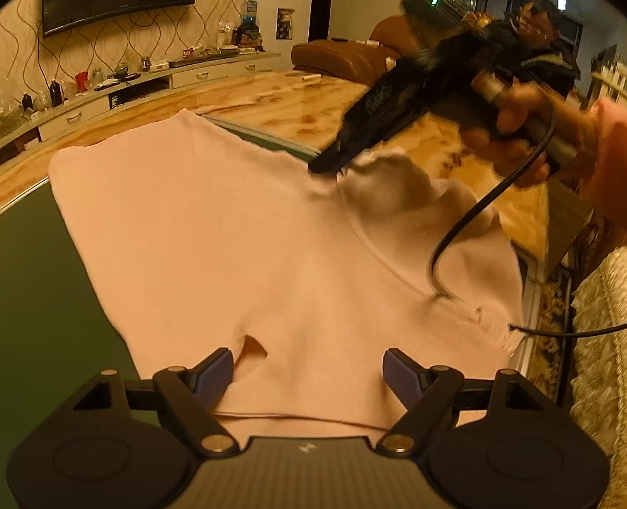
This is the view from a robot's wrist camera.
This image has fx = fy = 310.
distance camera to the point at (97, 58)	140 centimetres
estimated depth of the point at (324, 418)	13 centimetres
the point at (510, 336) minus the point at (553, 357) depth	-53 centimetres
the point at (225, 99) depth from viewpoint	61 centimetres
